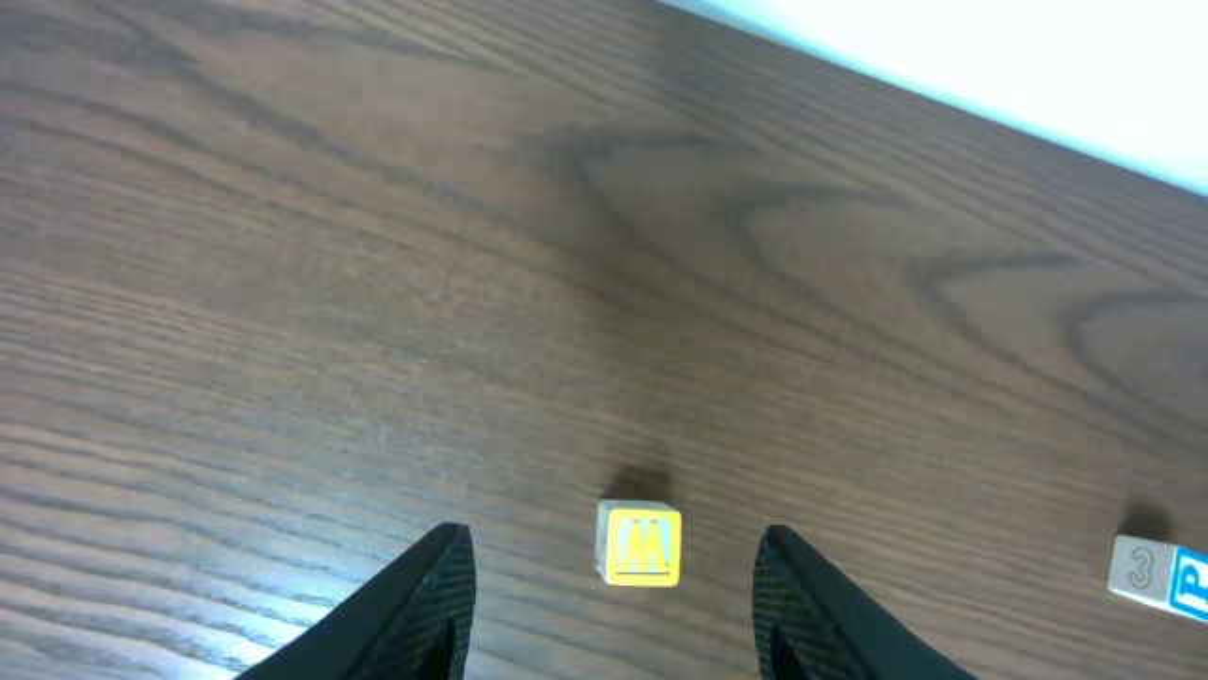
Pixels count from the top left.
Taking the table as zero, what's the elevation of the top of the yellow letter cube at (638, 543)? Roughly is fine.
31 mm
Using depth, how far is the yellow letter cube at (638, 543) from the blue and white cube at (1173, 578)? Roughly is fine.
264 mm
